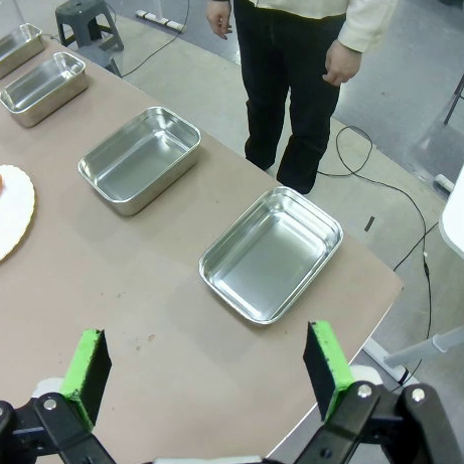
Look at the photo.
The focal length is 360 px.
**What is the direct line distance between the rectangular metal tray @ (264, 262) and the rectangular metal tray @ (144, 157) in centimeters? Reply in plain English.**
Straight-line distance, the rectangular metal tray @ (264, 262) to the rectangular metal tray @ (144, 157): 27.9 centimeters.

